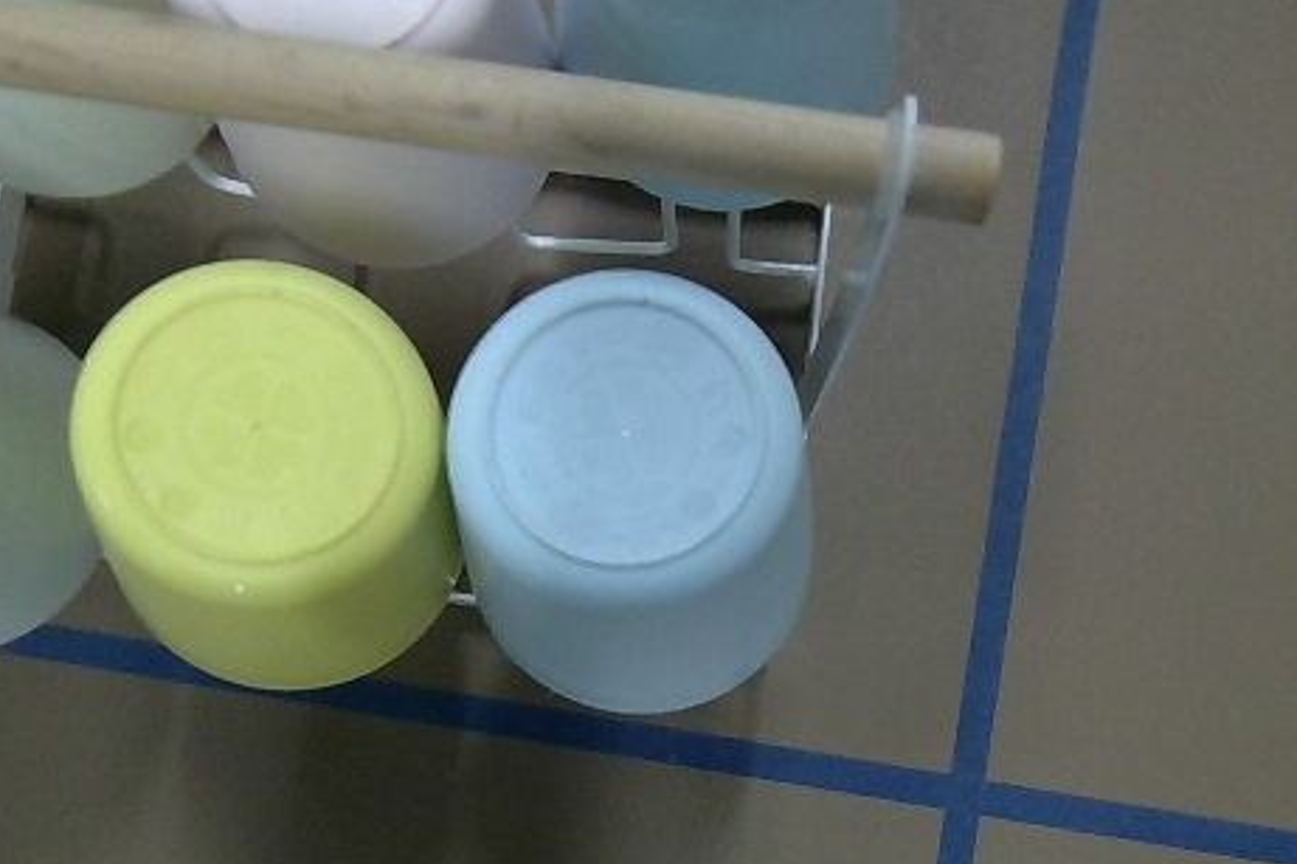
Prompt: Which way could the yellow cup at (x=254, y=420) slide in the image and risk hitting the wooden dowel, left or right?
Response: right

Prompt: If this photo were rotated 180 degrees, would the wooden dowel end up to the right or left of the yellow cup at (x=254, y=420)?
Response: left

